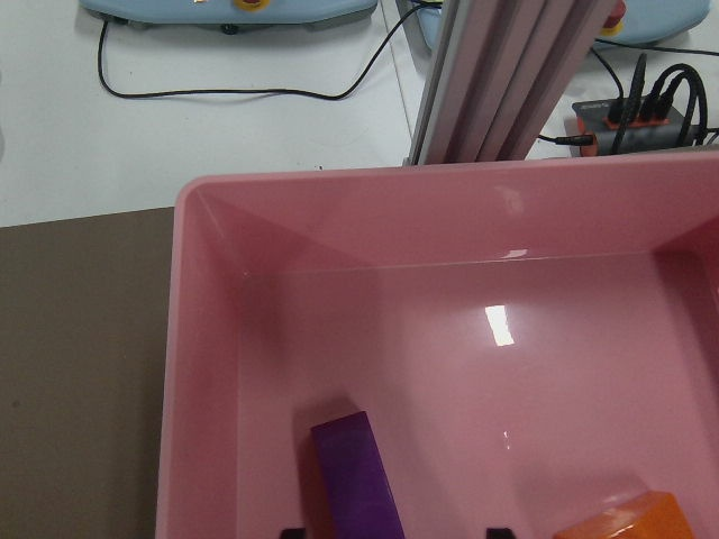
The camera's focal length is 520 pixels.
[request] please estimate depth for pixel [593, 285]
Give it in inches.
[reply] 13.1 in.
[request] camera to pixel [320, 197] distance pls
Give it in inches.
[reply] 10.0 in from the camera.
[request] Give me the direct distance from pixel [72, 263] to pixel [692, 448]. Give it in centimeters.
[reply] Around 38.9 cm.
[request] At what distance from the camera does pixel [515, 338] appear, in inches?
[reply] Estimated at 12.5 in.
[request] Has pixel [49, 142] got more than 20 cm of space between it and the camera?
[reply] Yep.
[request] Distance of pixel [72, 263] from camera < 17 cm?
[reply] Nope.
